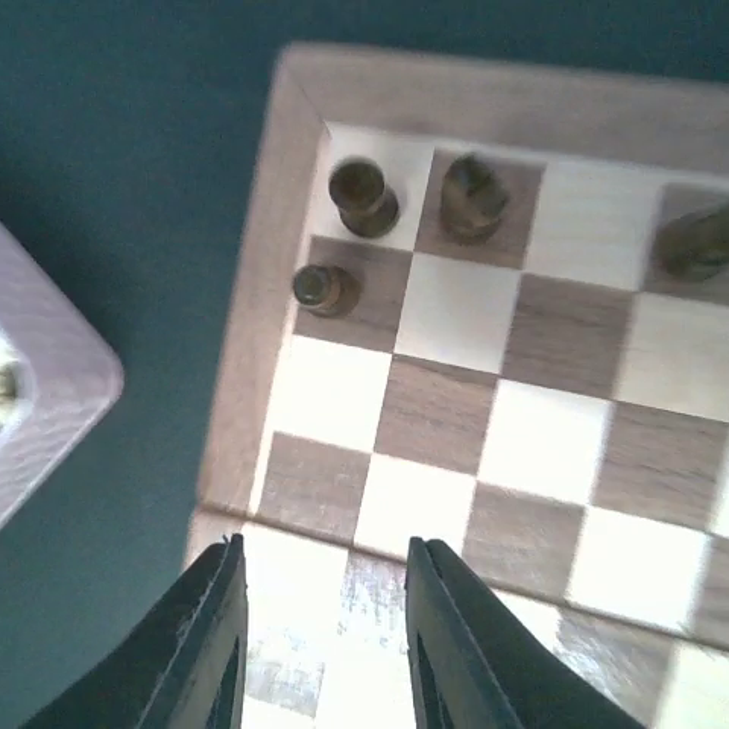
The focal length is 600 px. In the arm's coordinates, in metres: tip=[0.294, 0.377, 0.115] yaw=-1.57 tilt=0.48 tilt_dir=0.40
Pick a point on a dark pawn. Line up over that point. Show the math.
Dark pawn: pixel (362, 193)
Where the gripper would land: (379, 475)
Gap right in the image ≈ 0.000 m
Gap up in the image ≈ 0.074 m
Image right, in the arm's axes = (cos(yaw), sin(yaw)) = (cos(-1.57), sin(-1.57)) = (0.001, -1.000)
Image up, in the arm's axes = (-sin(yaw), cos(yaw)) = (1.000, 0.001)
Move = gap right × image right + gap up × image up = 0.000 × (0.001, -1.000) + 0.074 × (1.000, 0.001) = (0.074, 0.000) m
Goal = tip + move = (0.294, 0.377) + (0.074, 0.000) = (0.368, 0.377) m
Length of the move = √(0.074² + 0.000²) = 0.074 m
Already lined up (within 0.02 m)? 0.074 ≥ 0.02, so no
